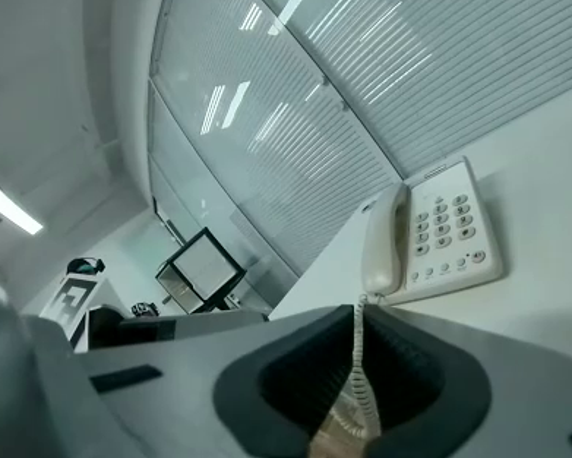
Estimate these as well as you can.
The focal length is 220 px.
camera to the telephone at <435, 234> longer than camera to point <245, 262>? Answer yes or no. no
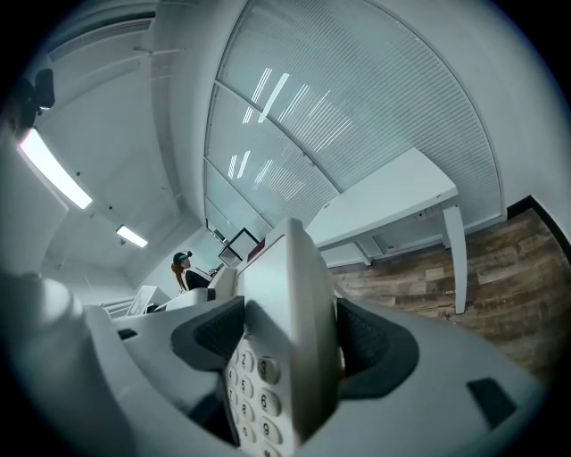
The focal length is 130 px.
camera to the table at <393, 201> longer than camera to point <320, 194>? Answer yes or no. no
